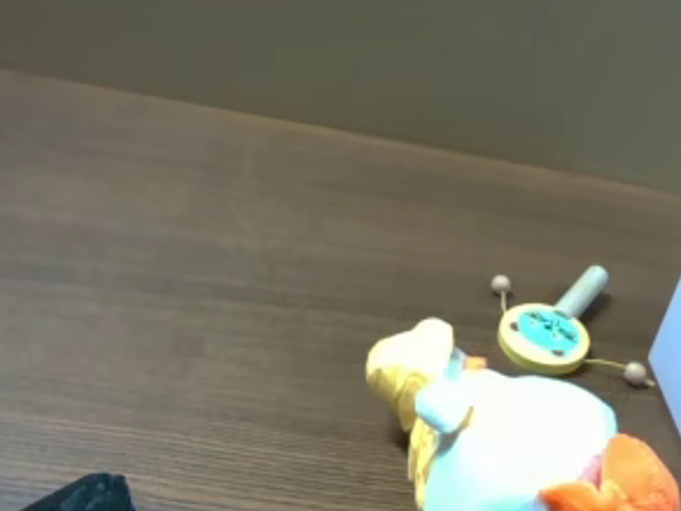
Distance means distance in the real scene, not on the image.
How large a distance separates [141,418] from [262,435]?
49 mm

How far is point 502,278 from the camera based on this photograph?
45.0 centimetres

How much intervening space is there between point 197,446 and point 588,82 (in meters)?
0.405

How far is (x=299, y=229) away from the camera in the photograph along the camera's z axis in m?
0.482

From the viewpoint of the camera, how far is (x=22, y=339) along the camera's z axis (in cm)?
37.4

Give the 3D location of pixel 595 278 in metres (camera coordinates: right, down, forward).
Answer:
(0.153, 0.014, 0.435)

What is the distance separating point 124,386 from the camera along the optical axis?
35.4cm

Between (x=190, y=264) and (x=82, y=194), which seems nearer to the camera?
(x=190, y=264)

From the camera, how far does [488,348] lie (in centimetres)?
39.9

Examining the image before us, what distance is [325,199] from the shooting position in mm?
517

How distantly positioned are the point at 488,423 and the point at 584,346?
0.537 feet

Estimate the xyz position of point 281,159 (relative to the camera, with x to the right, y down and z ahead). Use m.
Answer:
(-0.039, -0.068, 0.561)

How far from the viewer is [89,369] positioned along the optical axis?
361mm

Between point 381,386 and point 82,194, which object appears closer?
point 381,386

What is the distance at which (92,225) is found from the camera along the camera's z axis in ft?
1.505

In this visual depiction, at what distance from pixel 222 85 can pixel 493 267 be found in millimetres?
272

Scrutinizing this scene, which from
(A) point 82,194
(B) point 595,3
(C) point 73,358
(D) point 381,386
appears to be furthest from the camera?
(B) point 595,3

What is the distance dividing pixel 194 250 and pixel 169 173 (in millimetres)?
91

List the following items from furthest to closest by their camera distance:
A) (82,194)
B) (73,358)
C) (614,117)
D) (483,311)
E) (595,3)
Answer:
(614,117) > (595,3) > (82,194) > (483,311) > (73,358)

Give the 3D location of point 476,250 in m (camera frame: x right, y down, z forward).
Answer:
(0.088, -0.003, 0.483)

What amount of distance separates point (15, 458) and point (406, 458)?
0.490 feet

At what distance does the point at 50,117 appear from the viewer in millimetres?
567

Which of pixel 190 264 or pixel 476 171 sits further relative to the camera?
pixel 476 171
